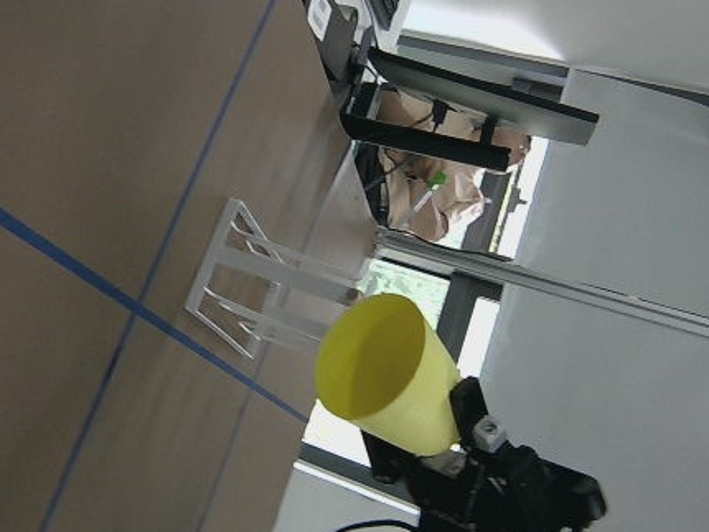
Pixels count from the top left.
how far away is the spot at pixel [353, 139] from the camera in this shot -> About 52.1 inches from the camera.
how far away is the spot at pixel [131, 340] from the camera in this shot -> About 27.7 inches from the camera.
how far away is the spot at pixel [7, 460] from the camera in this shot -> About 22.5 inches from the camera.
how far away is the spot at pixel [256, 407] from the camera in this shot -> About 44.1 inches from the camera.
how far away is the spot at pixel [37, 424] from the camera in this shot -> About 23.5 inches from the camera.
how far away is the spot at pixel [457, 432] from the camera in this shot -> About 23.2 inches from the camera.
